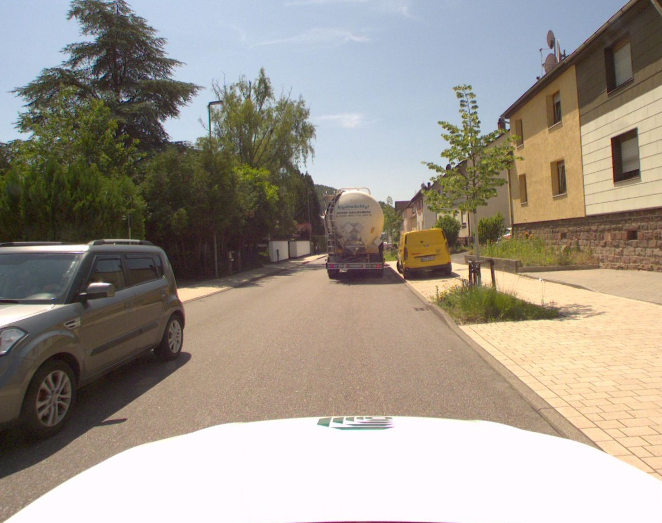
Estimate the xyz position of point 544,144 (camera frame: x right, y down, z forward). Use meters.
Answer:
(9.26, -5.02, 19.40)

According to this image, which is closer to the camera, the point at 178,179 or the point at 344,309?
the point at 344,309

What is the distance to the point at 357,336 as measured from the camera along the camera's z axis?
24.9ft

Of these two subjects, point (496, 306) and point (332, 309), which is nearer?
point (496, 306)

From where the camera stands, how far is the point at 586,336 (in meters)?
6.48

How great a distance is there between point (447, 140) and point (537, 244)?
10761 mm

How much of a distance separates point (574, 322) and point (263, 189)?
70.2ft

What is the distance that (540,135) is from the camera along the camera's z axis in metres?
19.8

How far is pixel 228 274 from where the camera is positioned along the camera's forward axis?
23749 mm

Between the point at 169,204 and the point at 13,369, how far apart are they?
55.9 ft

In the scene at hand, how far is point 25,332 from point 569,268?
635 inches

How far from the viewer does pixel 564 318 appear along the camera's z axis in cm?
790

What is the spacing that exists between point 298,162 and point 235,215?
19168mm

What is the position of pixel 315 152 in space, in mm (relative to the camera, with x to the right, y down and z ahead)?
(-1279, -9488, 40080)

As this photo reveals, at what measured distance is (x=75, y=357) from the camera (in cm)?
426

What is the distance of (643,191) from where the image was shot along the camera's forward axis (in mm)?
12814

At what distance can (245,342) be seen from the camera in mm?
7381

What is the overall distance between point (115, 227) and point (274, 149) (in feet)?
81.7

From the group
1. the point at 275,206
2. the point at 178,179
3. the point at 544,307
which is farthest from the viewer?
the point at 275,206

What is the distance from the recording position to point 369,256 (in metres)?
18.9

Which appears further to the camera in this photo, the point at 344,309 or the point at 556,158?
the point at 556,158

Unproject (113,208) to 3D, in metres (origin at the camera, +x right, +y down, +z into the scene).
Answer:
(-5.88, -1.44, 12.75)

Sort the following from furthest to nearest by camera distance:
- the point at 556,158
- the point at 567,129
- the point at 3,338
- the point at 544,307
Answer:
the point at 556,158 > the point at 567,129 > the point at 544,307 > the point at 3,338
